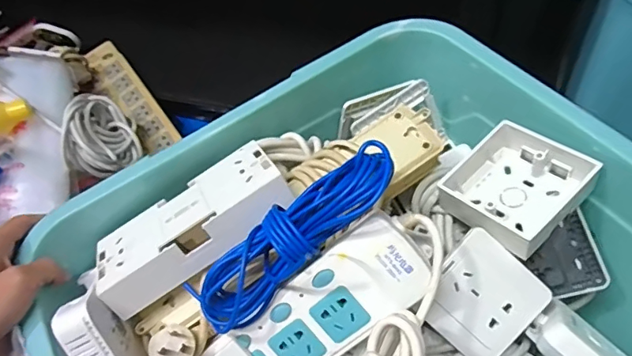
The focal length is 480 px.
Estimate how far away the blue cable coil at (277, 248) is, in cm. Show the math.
Endpoints: (205, 317), (389, 150)
True size ≈ 18.7 cm
Size in the image = √((389 − 205)² + (317 − 150)²) = 248 px
Depth = focal length × true size / size in the image = 480 × 18.7 / 248 = 36.2 cm
